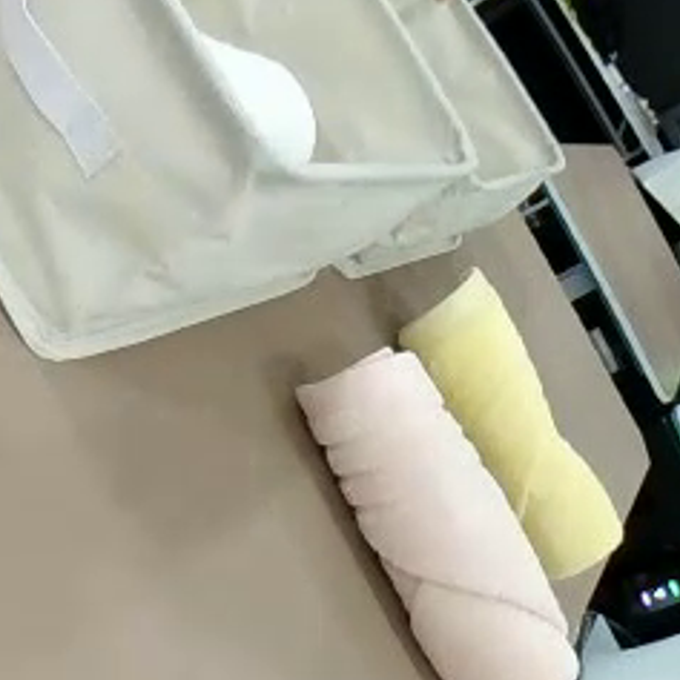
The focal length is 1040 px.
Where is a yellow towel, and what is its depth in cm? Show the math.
Location: (474, 351)
Endpoints: (441, 305), (601, 558)
Span in the image = √((601 - 441)² + (558 - 305)²) = 299 px
Actual span ≈ 20.9 cm
Depth = focal length × actual span / span in the image = 1040 × 20.9 / 299 = 72.7 cm
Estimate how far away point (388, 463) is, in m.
0.542
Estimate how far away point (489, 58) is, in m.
0.868
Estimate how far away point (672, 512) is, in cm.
207.9
